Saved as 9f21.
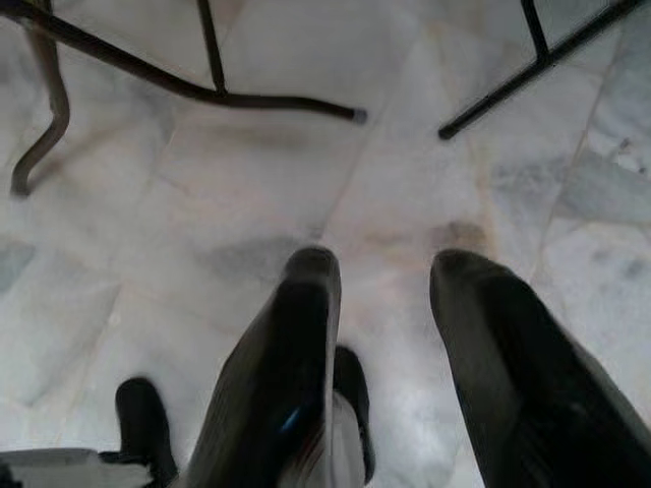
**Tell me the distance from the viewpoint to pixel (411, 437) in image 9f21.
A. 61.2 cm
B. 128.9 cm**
A. 61.2 cm

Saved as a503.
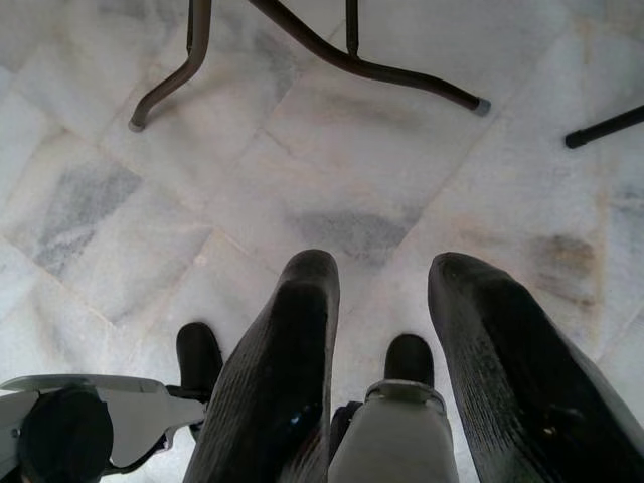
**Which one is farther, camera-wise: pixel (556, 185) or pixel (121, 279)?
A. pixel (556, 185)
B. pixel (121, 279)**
B. pixel (121, 279)

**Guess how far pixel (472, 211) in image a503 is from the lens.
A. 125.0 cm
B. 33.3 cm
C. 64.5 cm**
C. 64.5 cm

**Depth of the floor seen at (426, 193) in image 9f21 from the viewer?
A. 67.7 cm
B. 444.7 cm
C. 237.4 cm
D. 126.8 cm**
A. 67.7 cm

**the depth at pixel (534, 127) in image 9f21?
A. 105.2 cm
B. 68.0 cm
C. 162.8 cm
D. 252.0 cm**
B. 68.0 cm

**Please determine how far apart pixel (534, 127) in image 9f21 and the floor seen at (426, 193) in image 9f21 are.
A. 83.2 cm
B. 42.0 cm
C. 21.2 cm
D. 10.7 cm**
C. 21.2 cm

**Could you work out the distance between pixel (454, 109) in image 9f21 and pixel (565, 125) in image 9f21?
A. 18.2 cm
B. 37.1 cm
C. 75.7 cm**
A. 18.2 cm

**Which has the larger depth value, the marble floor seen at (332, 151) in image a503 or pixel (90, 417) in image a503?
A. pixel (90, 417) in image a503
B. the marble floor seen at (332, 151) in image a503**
B. the marble floor seen at (332, 151) in image a503

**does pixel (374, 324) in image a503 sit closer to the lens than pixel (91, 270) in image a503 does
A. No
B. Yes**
B. Yes

